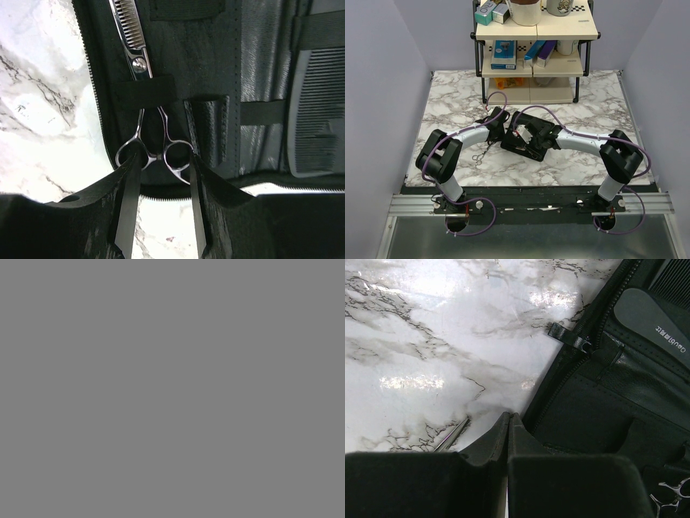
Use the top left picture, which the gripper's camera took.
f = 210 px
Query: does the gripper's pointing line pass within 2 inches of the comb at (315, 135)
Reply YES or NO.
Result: NO
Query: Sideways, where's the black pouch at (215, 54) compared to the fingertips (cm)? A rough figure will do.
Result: 3 centimeters to the right
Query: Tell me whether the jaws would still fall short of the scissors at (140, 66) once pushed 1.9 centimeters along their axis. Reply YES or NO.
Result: YES
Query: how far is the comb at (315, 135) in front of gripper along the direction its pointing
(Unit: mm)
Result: 18 millimeters
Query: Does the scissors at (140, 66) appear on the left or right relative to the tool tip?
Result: left
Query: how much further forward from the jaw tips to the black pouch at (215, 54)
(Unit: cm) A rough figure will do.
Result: 4 centimeters
